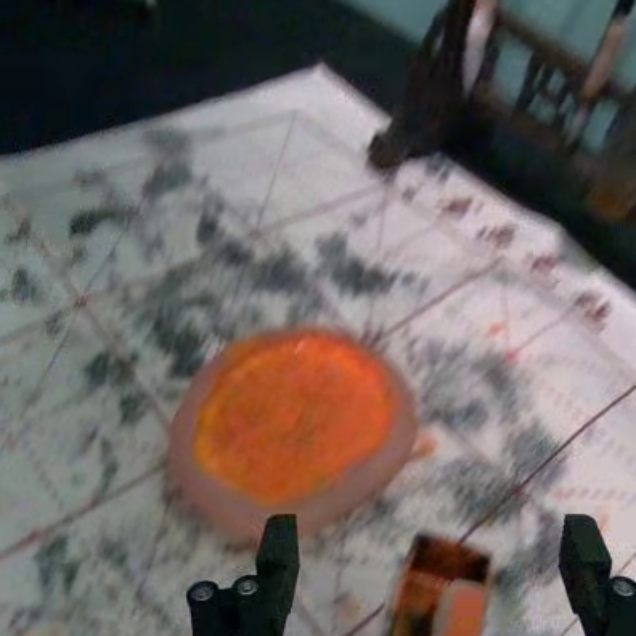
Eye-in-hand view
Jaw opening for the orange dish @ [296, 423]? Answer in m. around 0.099 metres
